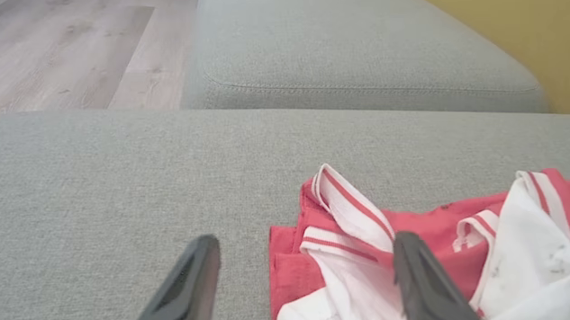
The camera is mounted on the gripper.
Operator: Which is nearer to us in this shot, pixel (119, 32) or pixel (400, 122)?
Robot: Pixel (400, 122)
Operator: Estimate the camera's range to pixel (111, 262). [centimeters] Roughly is fine.
Robot: 25 centimetres
Operator: Depth estimate for pixel (529, 52), please. [centimeters] Roughly is fine.
Robot: 78 centimetres
Operator: What is the Euclidean distance between pixel (119, 32) and pixel (529, 52), in centimeters? Roughly is fine.
Robot: 160 centimetres
